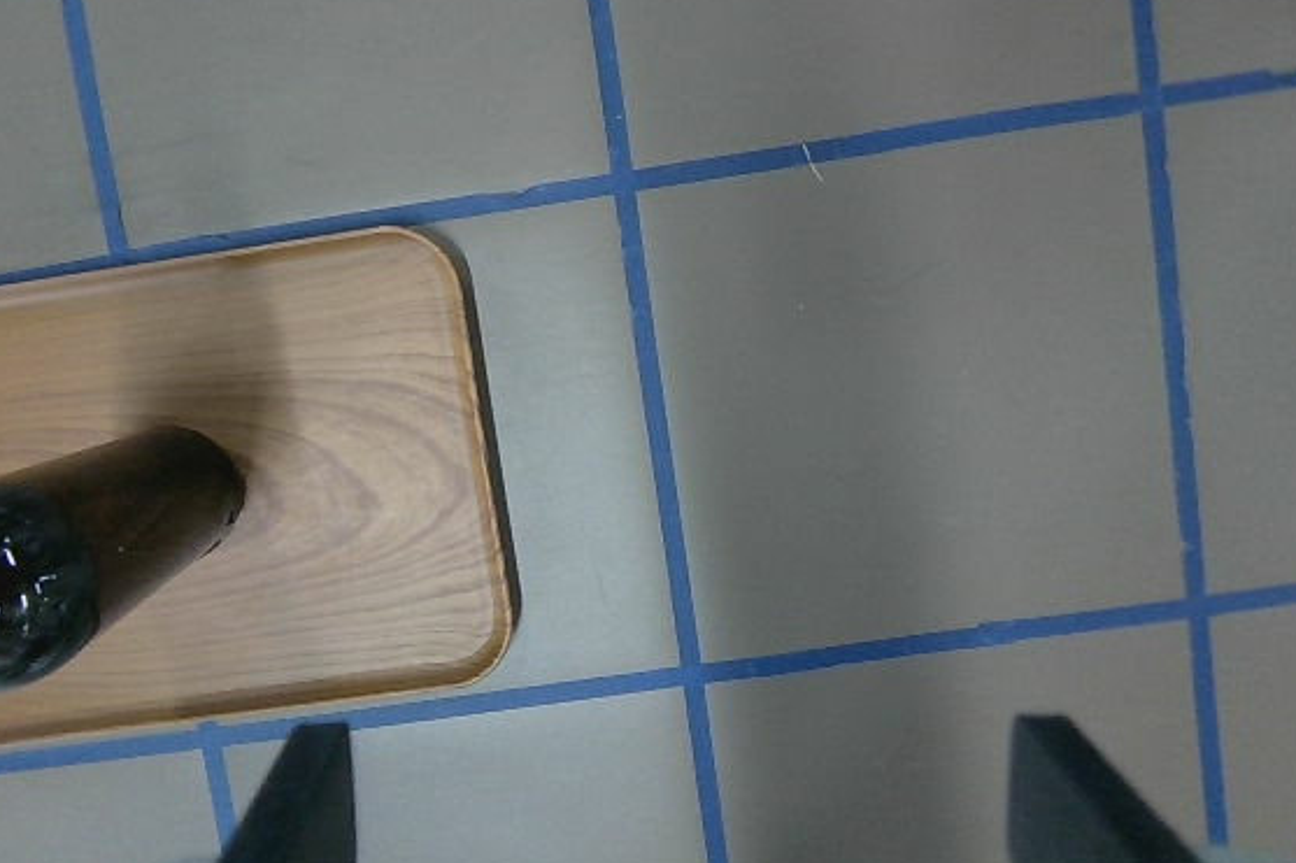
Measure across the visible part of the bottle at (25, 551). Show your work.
Actual size ≈ 6.9 cm
Edge pixels: (3, 478), (61, 664)
Apparent size = √((61 − 3)² + (664 − 478)²) = 195 px
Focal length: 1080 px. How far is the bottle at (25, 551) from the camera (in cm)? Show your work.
Depth = focal length × actual size / apparent size = 1080 × 6.9 / 195 = 38.2 cm
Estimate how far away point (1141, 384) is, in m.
0.504
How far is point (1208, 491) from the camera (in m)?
0.508
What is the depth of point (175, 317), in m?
0.516
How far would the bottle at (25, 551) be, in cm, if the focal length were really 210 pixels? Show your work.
Depth = focal length × actual size / apparent size = 210 × 6.9 / 195 = 7.4 cm
